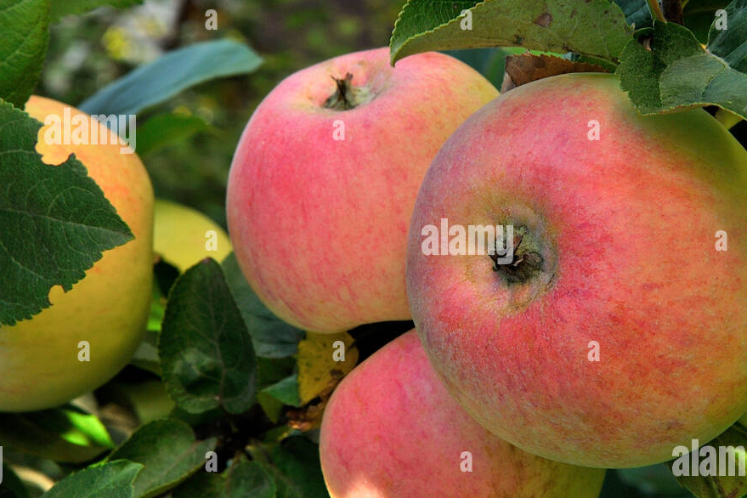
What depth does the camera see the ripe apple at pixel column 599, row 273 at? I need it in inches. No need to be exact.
10
